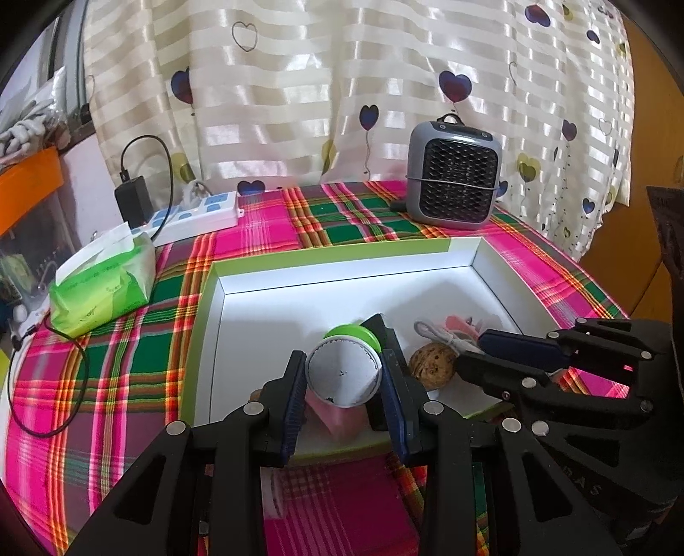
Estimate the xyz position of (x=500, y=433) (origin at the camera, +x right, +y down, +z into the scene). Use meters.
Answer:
(0.048, 0.043, 0.060)

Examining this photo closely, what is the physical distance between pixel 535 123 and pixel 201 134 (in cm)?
68.3

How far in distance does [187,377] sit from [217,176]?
1.152 ft

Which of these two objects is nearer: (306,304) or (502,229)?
(306,304)

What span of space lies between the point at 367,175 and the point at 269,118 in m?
0.202

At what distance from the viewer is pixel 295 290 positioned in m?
0.216

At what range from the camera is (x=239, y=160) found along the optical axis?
0.353 metres

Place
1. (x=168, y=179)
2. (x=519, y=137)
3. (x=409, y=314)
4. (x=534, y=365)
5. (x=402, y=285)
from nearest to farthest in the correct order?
(x=534, y=365) < (x=409, y=314) < (x=402, y=285) < (x=168, y=179) < (x=519, y=137)

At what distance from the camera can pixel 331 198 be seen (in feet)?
1.266

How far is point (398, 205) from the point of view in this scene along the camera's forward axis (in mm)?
353

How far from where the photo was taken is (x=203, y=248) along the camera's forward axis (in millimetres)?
275

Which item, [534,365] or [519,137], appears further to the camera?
[519,137]

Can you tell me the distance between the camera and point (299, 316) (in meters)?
0.197

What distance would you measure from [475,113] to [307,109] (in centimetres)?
31.6

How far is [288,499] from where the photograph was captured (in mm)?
101

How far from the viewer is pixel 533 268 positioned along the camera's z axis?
25.6cm

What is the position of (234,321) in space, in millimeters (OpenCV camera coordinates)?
(-83, 24, 190)
